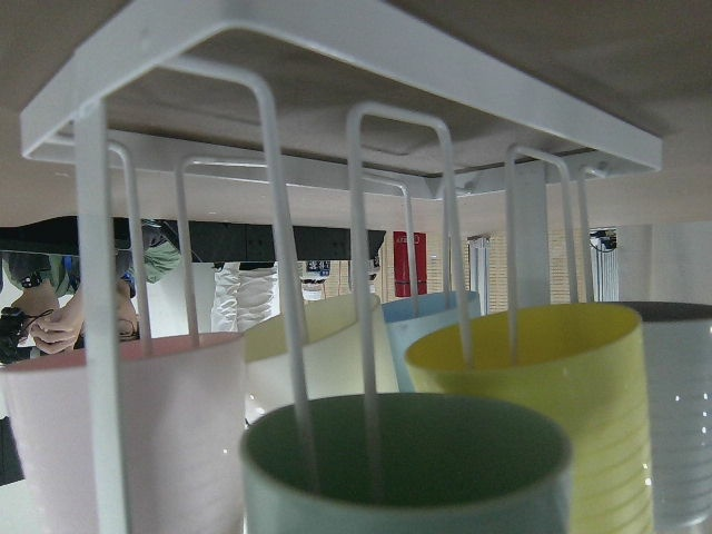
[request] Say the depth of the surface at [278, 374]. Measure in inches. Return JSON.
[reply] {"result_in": 7.8}
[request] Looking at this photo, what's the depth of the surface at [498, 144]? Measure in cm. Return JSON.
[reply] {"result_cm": 23.7}
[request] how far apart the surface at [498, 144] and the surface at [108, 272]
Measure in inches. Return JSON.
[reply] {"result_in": 7.0}
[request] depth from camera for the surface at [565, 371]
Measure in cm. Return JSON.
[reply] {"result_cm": 13.6}
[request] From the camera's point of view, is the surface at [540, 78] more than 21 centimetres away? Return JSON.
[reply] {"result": false}
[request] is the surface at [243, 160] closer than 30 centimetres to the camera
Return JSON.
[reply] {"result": true}
